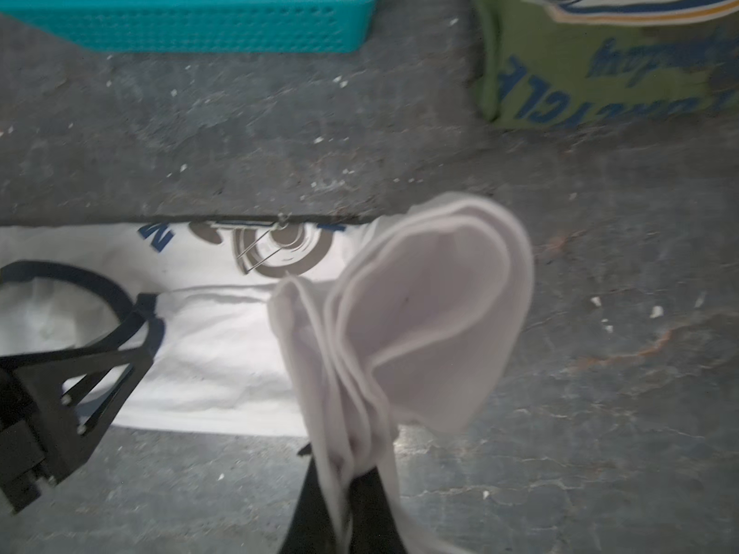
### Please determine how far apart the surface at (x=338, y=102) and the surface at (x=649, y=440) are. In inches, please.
15.3 inches.

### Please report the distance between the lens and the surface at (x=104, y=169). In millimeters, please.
293 millimeters.

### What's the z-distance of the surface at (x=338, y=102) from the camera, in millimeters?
284 millimeters.

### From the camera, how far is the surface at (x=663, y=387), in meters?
0.282 meters.

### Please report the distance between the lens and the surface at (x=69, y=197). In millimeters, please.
295 millimeters.

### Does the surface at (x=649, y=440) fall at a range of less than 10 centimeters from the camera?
No.

